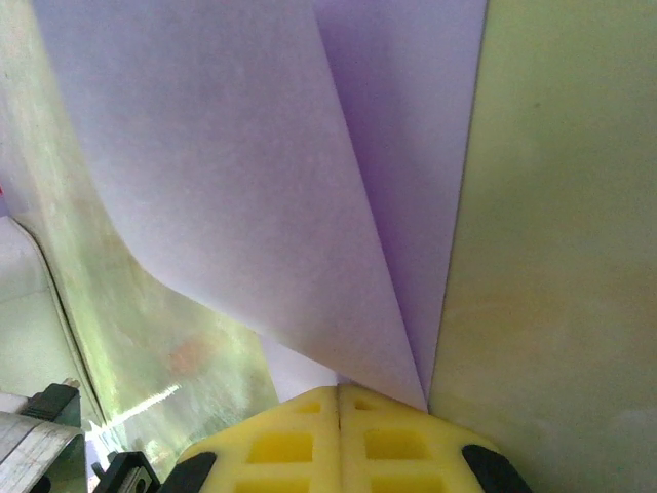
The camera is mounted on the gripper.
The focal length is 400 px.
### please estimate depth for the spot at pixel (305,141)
I'd estimate 7.1cm.

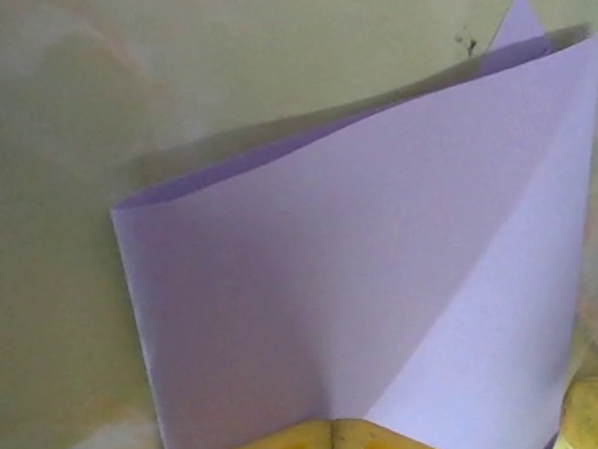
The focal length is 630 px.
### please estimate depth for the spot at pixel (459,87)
I'd estimate 9.3cm.

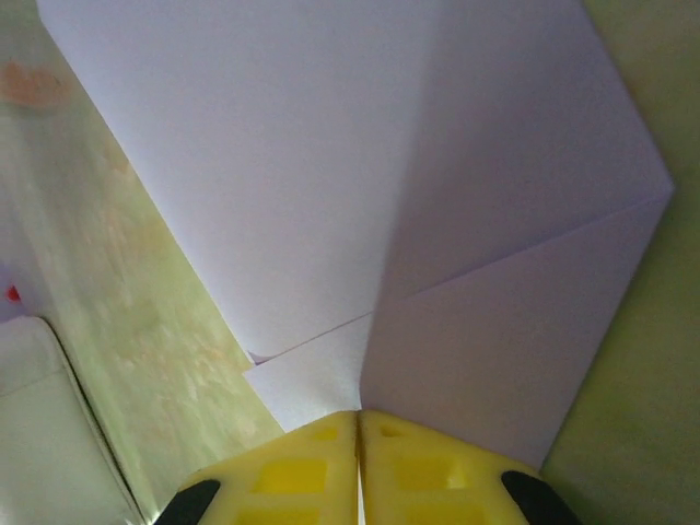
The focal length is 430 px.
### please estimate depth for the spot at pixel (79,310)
I'd estimate 27.7cm.

